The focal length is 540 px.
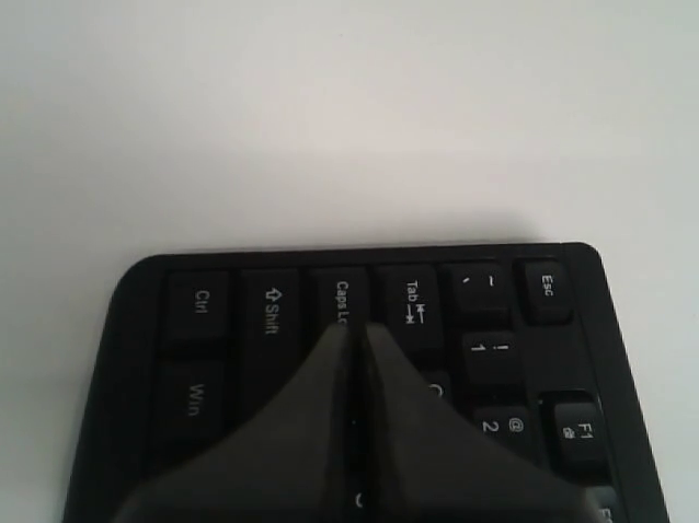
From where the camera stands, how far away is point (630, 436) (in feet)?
0.451

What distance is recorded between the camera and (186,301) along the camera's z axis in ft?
0.470

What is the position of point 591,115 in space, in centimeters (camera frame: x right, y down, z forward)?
(8.9, -5.4, 19.8)

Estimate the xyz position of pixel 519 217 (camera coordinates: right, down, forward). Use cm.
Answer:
(5.7, -1.5, 18.0)

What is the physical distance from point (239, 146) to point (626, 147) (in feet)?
0.450

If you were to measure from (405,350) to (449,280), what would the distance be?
0.93 inches

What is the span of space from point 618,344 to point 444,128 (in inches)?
3.57

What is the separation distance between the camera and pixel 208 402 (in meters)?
0.133

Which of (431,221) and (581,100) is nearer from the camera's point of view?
(431,221)

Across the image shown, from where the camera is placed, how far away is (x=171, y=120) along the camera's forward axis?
18.3cm

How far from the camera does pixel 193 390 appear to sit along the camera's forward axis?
134mm

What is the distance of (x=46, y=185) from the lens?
170 millimetres

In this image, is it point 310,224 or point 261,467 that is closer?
point 261,467

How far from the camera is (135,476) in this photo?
129mm

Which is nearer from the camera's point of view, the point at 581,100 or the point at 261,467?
the point at 261,467

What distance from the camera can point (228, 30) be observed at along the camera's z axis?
0.654ft

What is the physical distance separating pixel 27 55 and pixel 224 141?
0.078 meters

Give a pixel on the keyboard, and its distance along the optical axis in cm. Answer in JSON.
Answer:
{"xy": [218, 316], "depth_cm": 14.1}
